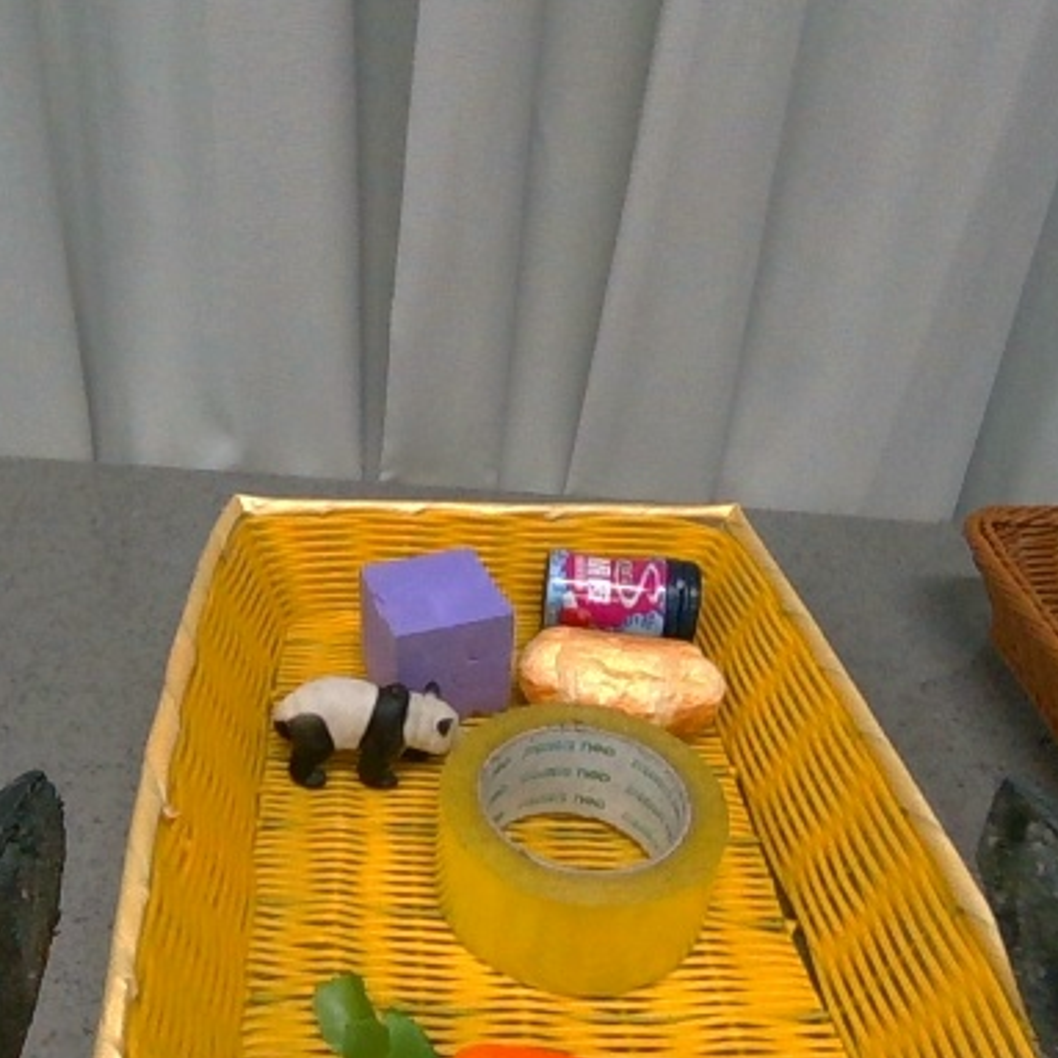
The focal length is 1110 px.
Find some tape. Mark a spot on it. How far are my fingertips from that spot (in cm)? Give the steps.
Where the fingertips would meet: pixel (507, 843), depth ≈ 10.2 cm
Tape: pixel (562, 926), depth ≈ 38.2 cm
Forward = object depth − fingertip depth = 38.2 − 10.2 = 28.0 cm
Right of the fingertips ≈ 4.4 cm
Down from the fingertips ≈ 8.8 cm
Straight-line distance = √(forward² + right² + down²) = √(28.0² + 4.4² + 8.8²) = 29.7 cm
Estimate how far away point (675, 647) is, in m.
0.511
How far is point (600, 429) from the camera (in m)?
0.714
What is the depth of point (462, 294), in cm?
67.0
